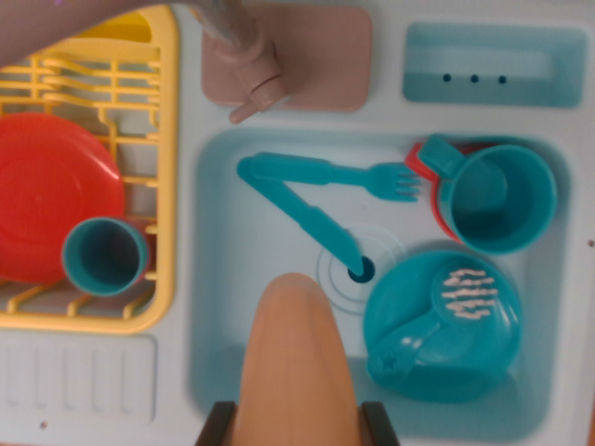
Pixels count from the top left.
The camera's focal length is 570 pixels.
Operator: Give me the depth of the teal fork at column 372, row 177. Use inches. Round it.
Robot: about 14 inches
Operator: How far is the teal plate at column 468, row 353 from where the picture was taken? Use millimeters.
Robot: about 366 millimeters
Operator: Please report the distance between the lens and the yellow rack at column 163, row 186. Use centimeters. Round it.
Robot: about 30 centimeters
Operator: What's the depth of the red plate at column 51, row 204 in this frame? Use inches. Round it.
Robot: about 14 inches
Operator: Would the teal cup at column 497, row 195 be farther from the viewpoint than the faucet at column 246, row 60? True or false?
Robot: true
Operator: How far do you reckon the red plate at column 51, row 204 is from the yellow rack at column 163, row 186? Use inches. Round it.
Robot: about 4 inches
